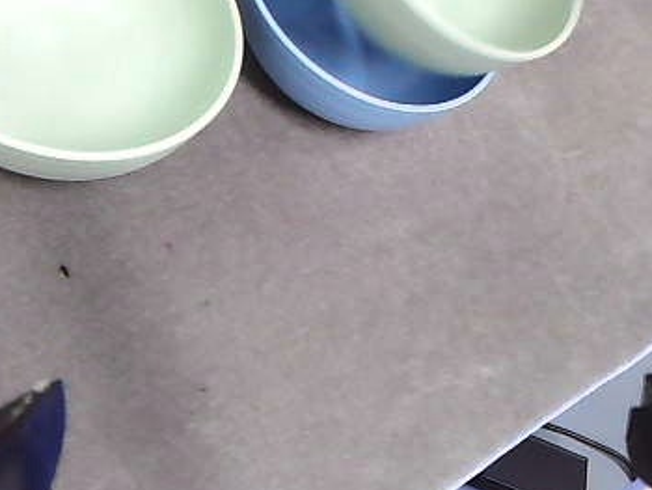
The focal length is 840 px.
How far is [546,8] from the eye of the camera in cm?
40.3

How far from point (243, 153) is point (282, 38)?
0.062 meters

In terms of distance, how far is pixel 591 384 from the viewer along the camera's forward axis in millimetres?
424

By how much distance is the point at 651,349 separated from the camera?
45.5cm

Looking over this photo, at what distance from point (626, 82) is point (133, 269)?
35.3 centimetres

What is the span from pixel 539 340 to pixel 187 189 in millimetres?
189

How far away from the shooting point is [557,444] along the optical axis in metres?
1.408

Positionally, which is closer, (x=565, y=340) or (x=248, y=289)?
(x=248, y=289)

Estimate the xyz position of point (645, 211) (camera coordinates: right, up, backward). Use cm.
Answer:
(18.9, 2.0, -49.6)

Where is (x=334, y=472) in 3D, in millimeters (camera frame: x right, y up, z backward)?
(4, -94, -350)

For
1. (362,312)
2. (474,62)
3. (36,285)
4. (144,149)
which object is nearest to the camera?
(144,149)

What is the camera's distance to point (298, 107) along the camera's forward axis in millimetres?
425

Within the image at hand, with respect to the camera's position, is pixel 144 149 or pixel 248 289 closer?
pixel 144 149

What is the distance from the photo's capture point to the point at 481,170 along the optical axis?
1.500 feet

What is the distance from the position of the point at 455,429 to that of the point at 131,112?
0.200 m

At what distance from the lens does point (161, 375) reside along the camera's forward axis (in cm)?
33.8

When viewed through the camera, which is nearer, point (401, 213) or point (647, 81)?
point (401, 213)

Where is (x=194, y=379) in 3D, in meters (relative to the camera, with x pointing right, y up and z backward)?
(-0.053, -0.054, -0.343)

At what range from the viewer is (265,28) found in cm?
37.1

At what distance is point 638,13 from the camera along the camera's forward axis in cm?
58.1

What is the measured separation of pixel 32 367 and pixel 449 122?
25.4cm

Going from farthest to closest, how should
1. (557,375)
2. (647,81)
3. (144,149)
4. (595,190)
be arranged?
1. (647,81)
2. (595,190)
3. (557,375)
4. (144,149)

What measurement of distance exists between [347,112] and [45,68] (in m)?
0.132
